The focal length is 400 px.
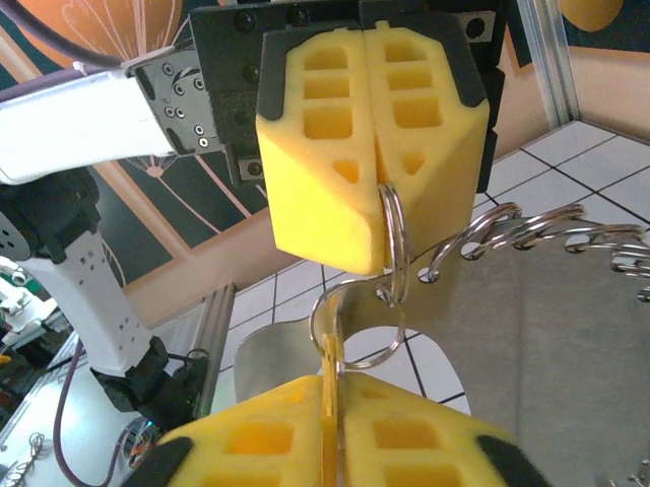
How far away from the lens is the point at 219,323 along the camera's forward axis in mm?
753

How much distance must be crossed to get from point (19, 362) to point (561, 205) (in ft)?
9.92

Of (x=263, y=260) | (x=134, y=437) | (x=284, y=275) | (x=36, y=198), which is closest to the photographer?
(x=36, y=198)

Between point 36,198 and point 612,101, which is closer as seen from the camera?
point 36,198

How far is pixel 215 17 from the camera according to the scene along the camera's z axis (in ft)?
0.39

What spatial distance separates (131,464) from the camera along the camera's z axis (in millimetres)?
556

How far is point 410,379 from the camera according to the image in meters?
0.44

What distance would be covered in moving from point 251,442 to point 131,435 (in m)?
0.65

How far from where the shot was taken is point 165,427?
0.56 m

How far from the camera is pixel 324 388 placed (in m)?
0.08

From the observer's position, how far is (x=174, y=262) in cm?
83.5

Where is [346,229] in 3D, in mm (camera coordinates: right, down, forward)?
(4, -4, 79)

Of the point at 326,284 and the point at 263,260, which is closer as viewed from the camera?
the point at 326,284

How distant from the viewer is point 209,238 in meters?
0.81

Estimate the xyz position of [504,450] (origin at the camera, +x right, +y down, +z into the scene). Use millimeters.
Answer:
(27, 30, 59)

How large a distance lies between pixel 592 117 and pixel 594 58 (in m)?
0.11

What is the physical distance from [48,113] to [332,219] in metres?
0.28
